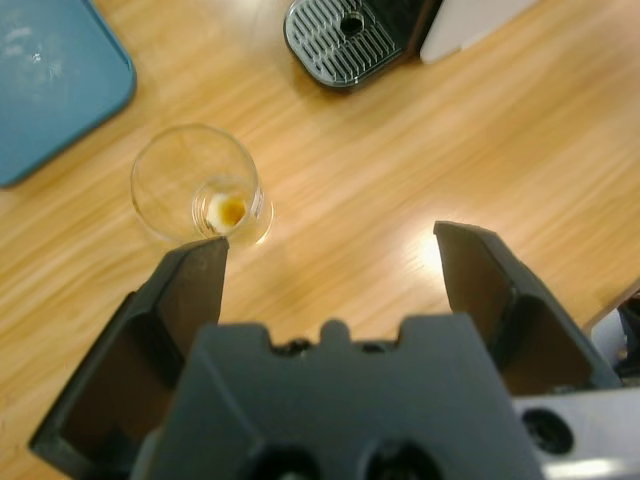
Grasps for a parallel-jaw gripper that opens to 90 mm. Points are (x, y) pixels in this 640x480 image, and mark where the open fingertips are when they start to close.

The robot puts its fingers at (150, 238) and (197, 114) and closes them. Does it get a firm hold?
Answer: Yes

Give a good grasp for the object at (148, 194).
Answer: [[151, 137], [195, 173]]

